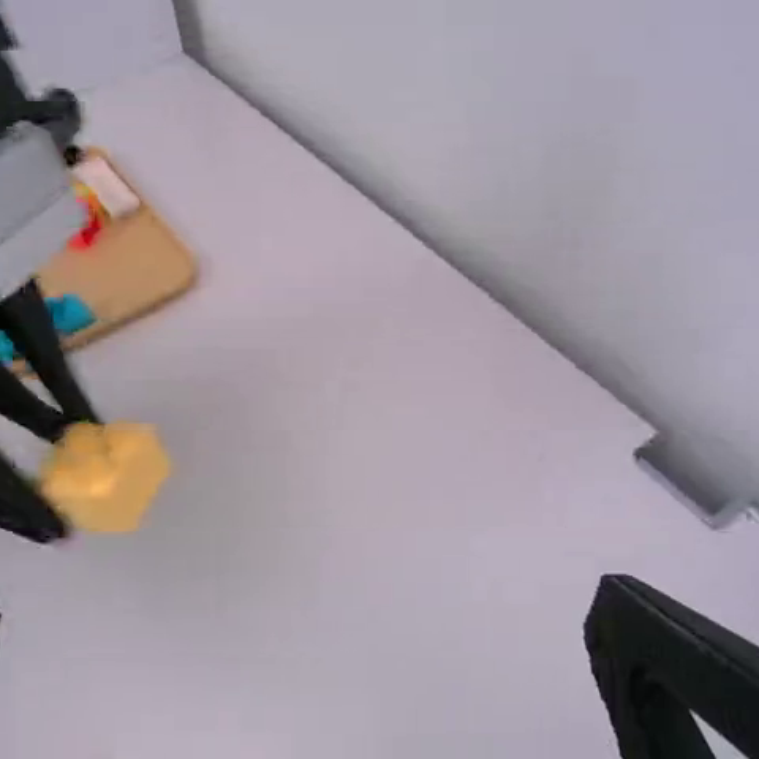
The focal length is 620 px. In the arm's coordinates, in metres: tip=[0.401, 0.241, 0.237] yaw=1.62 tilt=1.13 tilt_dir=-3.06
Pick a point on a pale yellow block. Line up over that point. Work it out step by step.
Pale yellow block: pixel (106, 470)
Spot straight below the gripper: below the image
Gap right in the image ≈ -0.067 m
Gap up in the image ≈ 0.070 m
Image right, in the arm's axes = (cos(yaw), sin(yaw)) = (cos(1.62), sin(1.62)) = (-0.049, 0.999)
Image up, in the arm's axes = (-sin(yaw), cos(yaw)) = (-0.999, -0.049)
Move = gap right * image right + gap up * image up = -0.067 * (-0.049, 0.999) + 0.070 * (-0.999, -0.049) = (-0.067, -0.070) m
Goal = tip + move = (0.401, 0.241) + (-0.067, -0.070) = (0.334, 0.171) m
Length of the move = sqrt((-0.067)^2 + (-0.070)^2) = 0.097 m
Lined up before moving (within 0.02 m)? 0.097 >= 0.02, so no
